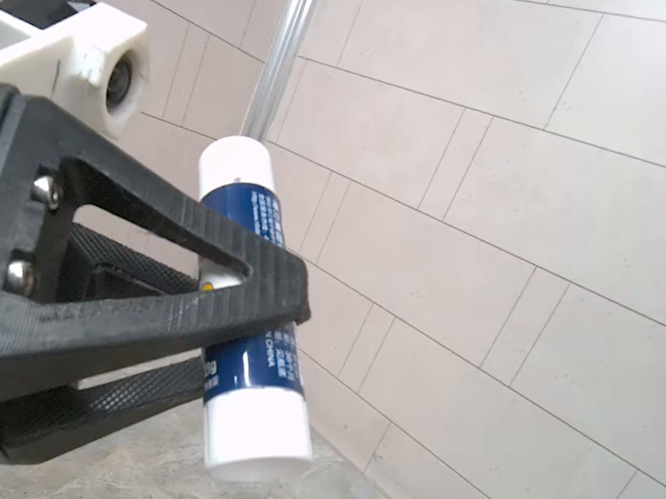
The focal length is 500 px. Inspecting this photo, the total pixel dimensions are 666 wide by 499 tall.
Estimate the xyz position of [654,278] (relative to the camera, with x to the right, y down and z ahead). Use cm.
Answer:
(31.7, 3.2, 57.5)

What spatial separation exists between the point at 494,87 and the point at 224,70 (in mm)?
382

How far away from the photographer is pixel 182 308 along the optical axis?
10.3cm

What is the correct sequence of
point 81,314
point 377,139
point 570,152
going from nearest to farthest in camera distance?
point 81,314, point 570,152, point 377,139

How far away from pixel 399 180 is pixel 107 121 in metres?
0.580

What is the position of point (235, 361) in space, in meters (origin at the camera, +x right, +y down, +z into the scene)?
(-0.023, 0.025, 0.111)

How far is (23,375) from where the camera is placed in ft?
0.279

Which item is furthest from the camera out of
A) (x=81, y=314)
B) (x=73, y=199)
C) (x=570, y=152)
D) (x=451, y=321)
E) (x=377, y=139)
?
(x=377, y=139)

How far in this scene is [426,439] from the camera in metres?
0.669

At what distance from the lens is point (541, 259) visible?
24.66 inches

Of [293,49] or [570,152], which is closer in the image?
[570,152]

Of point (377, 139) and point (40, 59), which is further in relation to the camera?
point (377, 139)

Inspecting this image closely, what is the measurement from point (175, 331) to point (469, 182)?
2.022 feet

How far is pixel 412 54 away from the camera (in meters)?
0.733

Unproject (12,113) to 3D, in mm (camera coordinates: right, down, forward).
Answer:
(-73, -29, 104)

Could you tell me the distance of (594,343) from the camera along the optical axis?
59.3cm

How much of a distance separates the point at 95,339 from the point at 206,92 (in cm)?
72.6

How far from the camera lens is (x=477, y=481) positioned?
63.4cm

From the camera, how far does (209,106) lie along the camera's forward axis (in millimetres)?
774

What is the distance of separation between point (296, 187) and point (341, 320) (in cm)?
21.6

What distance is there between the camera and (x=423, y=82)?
720 mm

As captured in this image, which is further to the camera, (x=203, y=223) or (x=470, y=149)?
(x=470, y=149)

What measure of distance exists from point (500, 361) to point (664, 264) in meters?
0.183
